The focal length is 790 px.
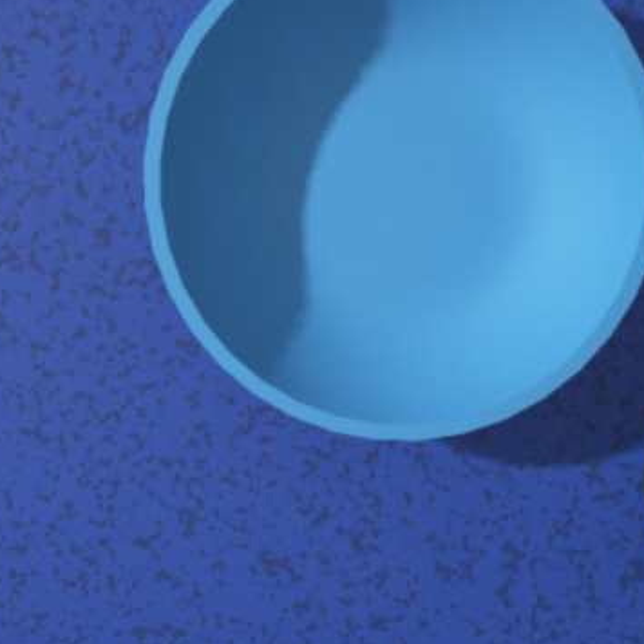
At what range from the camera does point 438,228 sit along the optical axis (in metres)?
0.16

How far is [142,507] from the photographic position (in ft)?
0.58

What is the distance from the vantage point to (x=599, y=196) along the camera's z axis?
0.15 meters

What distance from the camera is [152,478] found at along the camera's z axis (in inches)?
6.93

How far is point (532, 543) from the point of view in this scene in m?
0.17

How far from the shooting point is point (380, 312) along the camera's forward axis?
16.5cm

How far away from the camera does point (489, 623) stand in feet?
0.56

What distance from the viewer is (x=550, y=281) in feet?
0.51

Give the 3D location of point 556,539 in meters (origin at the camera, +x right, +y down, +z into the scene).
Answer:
(0.051, 0.048, 0.168)

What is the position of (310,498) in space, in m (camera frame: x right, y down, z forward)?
(-0.003, 0.039, 0.173)
